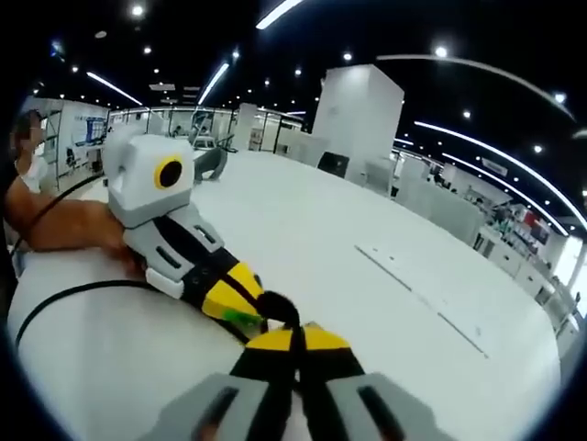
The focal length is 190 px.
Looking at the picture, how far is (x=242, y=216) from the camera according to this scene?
338mm

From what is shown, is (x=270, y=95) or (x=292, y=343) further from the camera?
(x=270, y=95)

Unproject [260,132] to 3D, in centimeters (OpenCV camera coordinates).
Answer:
(-105.1, -305.7, 529.7)

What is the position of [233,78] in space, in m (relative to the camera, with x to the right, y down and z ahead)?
(-1.591, -3.965, 3.614)

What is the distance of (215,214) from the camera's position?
12.67 inches

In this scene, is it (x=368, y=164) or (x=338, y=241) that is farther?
(x=368, y=164)

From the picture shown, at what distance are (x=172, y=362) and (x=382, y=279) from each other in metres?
0.264

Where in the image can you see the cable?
[73, 290]

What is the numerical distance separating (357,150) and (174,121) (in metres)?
5.680

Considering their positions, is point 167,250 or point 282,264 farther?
point 282,264

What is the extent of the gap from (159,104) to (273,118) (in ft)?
13.486

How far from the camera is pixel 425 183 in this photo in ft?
2.636

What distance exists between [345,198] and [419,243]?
0.292 m

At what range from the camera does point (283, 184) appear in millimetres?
628

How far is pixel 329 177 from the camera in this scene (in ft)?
3.271

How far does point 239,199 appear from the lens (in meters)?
0.411

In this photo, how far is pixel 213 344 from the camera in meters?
0.122

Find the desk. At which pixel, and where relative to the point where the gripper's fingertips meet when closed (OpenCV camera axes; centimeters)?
(348, 303), offset (4.8, 2.2, 6.9)

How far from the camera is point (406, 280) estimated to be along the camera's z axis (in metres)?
0.255
